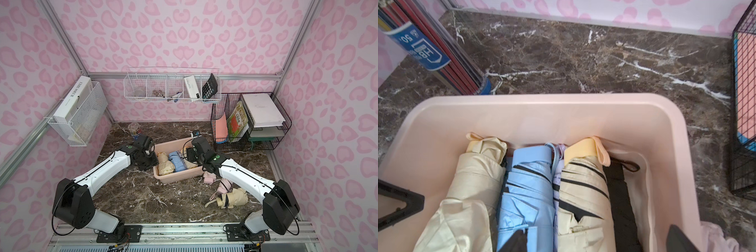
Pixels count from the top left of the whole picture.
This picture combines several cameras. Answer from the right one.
The remaining forward travel before the fingers are even with the black umbrella at 622,211 is 105 mm.
The axial distance from the jaws to the cream black-striped umbrella at 581,197 is 86 mm.
I need to move sideways to line up with the blue umbrella at 529,197, and the move is 71 mm to the left.
